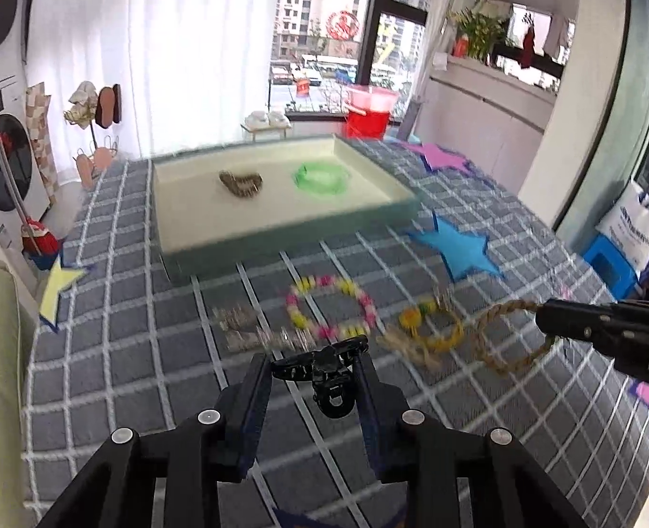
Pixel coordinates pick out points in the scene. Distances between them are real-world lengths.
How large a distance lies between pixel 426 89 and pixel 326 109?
2.633 ft

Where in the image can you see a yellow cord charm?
(433,325)

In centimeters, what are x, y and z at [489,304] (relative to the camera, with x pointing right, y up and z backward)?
(16.8, -3.8, -26.4)

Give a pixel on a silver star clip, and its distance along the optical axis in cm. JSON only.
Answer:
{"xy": [261, 334], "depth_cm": 20.8}

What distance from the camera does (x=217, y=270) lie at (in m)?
0.249

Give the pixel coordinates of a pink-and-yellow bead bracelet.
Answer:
[333, 308]

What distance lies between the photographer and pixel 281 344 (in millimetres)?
204

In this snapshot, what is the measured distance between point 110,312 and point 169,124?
175.6 centimetres

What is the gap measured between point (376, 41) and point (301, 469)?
235.5cm

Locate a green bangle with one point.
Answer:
[321, 178]

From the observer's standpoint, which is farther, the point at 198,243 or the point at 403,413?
the point at 198,243

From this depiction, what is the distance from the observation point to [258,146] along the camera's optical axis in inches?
15.76

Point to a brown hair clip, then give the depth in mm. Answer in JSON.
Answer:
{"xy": [240, 183], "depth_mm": 339}

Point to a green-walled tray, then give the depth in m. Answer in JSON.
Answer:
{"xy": [290, 241], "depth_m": 0.272}

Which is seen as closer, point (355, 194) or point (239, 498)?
point (239, 498)

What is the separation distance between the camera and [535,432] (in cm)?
16.4

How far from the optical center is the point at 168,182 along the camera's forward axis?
35.2cm

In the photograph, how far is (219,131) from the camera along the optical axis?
1.676 m

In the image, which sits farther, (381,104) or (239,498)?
(381,104)

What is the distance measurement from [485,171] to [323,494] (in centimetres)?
194.9

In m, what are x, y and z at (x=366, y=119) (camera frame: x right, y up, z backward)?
(0.286, 0.983, -1.817)

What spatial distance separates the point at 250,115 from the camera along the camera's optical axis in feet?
5.220

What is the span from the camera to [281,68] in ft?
5.417
